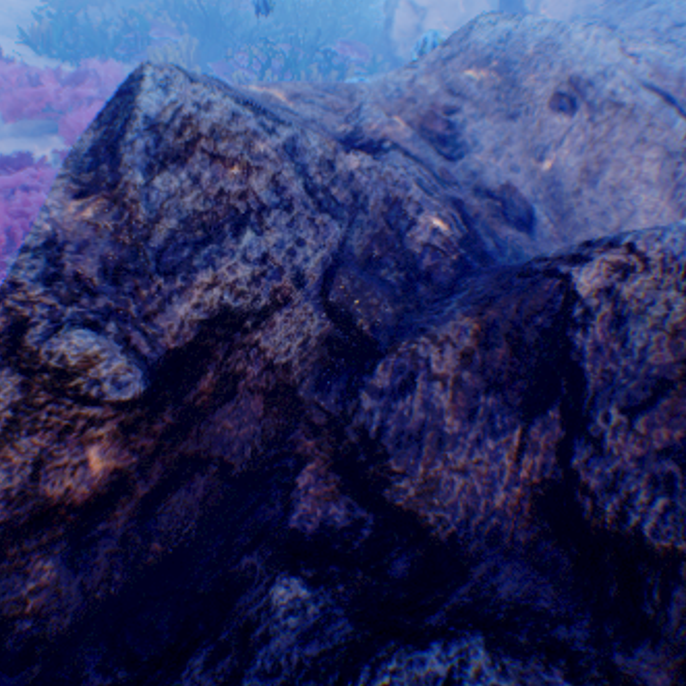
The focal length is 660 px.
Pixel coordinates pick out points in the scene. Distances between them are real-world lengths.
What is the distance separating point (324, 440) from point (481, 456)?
0.70m

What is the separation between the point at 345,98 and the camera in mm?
5103

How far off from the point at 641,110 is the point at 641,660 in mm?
4253

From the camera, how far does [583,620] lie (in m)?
2.57

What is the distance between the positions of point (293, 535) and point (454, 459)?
31.1 inches

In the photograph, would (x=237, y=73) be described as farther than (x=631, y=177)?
Yes

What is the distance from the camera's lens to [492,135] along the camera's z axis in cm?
519

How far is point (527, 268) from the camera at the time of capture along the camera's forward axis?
3.36 m

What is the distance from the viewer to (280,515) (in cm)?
300

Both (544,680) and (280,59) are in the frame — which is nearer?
(544,680)

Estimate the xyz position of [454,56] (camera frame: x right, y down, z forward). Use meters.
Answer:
(0.93, -2.46, 5.63)

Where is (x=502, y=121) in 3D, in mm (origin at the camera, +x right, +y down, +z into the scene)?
(1232, -1775, 5310)

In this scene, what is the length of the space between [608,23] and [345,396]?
25.2ft

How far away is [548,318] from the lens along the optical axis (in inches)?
121

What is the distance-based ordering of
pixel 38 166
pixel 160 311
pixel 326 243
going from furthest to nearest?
pixel 38 166, pixel 326 243, pixel 160 311

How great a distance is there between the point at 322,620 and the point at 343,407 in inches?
39.0

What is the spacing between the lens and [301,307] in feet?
10.6

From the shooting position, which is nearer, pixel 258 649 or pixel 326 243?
pixel 258 649

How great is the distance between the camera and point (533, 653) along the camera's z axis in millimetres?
2428

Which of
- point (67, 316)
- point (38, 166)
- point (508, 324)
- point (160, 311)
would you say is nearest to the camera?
point (67, 316)

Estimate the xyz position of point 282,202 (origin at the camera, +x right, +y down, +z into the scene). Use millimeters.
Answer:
(-313, -716, 3262)

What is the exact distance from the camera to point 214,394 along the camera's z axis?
3.06 meters

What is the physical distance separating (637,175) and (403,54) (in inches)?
451
